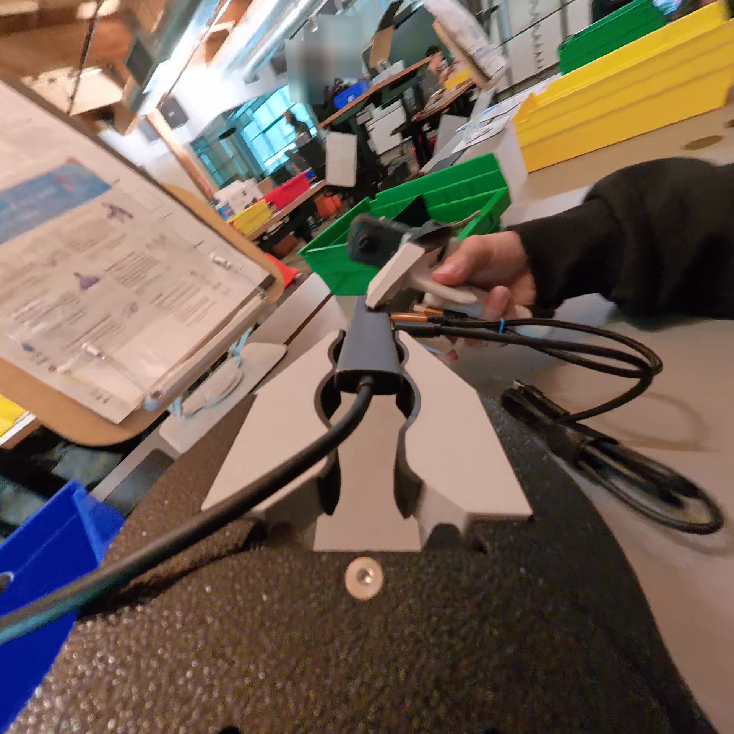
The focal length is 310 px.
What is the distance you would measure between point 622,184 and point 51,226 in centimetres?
58.1

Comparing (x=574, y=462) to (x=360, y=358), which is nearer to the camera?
(x=360, y=358)

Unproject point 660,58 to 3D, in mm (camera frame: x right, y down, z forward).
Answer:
(415, -436, 435)

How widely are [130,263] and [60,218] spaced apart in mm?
86

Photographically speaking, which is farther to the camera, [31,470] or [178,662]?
[31,470]

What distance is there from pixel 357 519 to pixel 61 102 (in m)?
7.071

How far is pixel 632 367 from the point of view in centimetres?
22.9

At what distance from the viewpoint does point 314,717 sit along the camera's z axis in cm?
3.7

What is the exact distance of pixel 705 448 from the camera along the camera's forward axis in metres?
0.174

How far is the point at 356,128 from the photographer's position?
2.953m

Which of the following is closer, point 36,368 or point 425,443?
point 425,443

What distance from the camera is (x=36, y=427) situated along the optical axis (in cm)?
116.2

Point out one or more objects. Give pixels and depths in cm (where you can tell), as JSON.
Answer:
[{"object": "document stand", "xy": [119, 278], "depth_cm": 38.0}, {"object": "green bin", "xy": [343, 277], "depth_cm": 53.4}, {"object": "dark grey hub", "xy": [367, 345], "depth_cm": 11.4}, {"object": "bundled black cable", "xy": [595, 449]}, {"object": "table", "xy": [658, 482], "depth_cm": 16.4}, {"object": "blue bin", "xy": [39, 556], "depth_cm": 27.3}]

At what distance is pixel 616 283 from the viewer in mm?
242

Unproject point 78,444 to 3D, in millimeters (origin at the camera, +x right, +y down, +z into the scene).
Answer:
(-1435, 385, 1532)

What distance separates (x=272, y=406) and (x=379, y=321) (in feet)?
0.225

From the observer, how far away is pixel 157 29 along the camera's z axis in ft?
12.082

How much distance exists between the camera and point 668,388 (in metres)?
0.206
